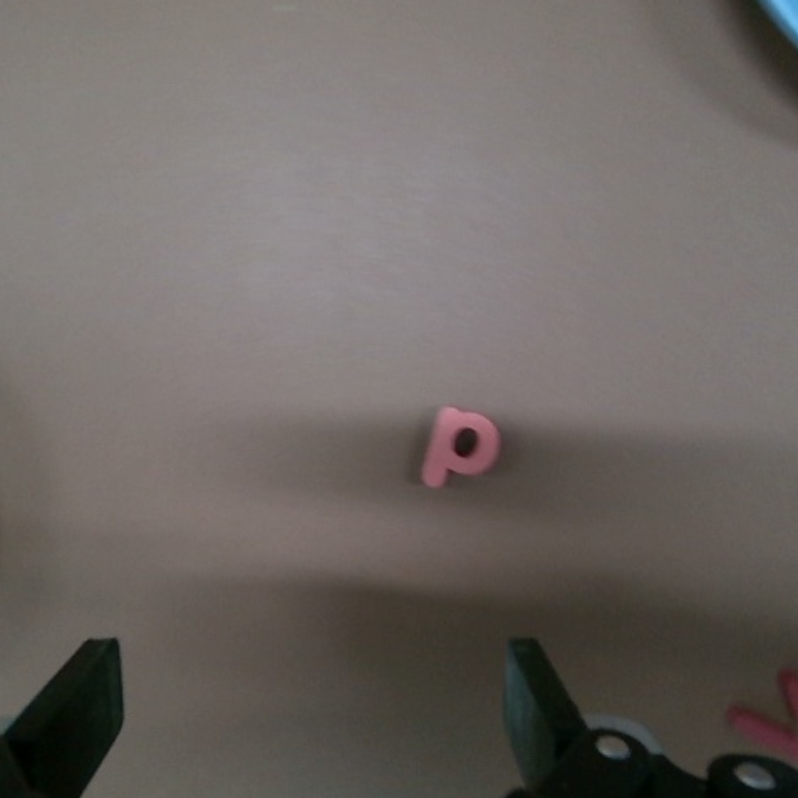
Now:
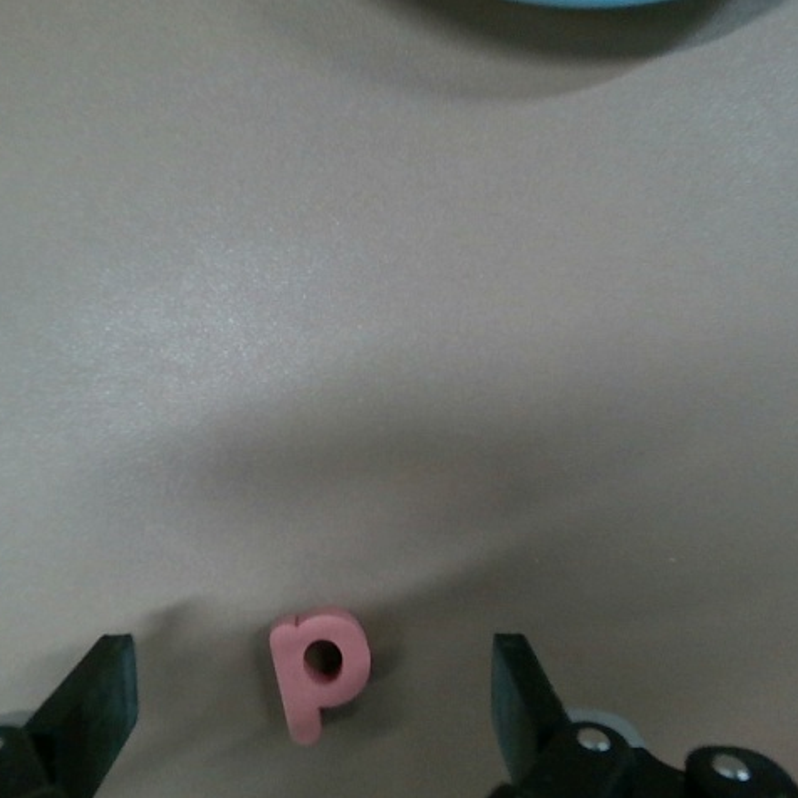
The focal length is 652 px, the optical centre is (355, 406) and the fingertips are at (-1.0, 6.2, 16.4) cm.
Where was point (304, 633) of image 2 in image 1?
[462, 419]
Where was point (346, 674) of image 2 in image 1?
[478, 456]
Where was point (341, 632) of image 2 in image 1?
[485, 430]
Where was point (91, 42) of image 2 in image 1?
out of view
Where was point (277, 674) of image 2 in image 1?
[432, 435]
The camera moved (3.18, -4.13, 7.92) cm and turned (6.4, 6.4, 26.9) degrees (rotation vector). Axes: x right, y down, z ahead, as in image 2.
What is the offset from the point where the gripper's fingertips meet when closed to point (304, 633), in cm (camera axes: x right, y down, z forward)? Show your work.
Match in image 1: (462, 419)
Lens distortion: small
Without the rotation = (462, 419) rotated by (-6.4, -6.4, -26.9) degrees = (402, 456)
Parallax in y = 456 - 633 = -177 px
Pixels from centre = 456 - 406 = 50 px
Depth = (focal length * move down - pixels from centre * move ahead) / parallax = (652 * (-4.13) - 50 * 7.92) / (-177) = (-2692.76 - 396) / (-177) = -3088.76 / (-177) = 17.5 cm
Right of the camera = (x - centre x) * depth / focal length = (304 - 355) * 17.5 / 652 = -1.4 cm
Down from the camera = (y - centre y) * depth / focal length = (633 - 406) * 17.5 / 652 = 6.1 cm
From the fingertips = (right, down, depth) - fingertips = (-1.4, 6.1, 17.5) - (-1.0, 6.2, 16.4) = (-0.4, -0.1, 1.1) cm
Between the fingers? maybe
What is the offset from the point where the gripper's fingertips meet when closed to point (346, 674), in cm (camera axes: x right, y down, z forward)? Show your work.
Match in image 1: (478, 456)
Lens distortion: small
Without the rotation = (478, 456) rotated by (-6.4, -6.4, -26.9) degrees = (433, 482)
Parallax in y = 482 - 674 = -192 px
Pixels from centre = 482 - 406 = 76 px
Depth = (focal length * move down - pixels from centre * move ahead) / parallax = (652 * (-4.13) - 76 * 7.92) / (-192) = (-2692.76 - 601.92) / (-192) = -3294.68 / (-192) = 17.2 cm
Right of the camera = (x - centre x) * depth / focal length = (346 - 355) * 17.2 / 652 = -0.2 cm
Down from the camera = (y - centre y) * depth / focal length = (674 - 406) * 17.2 / 652 = 7.1 cm
From the fingertips = (right, down, depth) - fingertips = (-0.2, 7.1, 17.2) - (-1.0, 6.2, 16.4) = (0.8, 0.9, 0.8) cm
Between the fingers? maybe
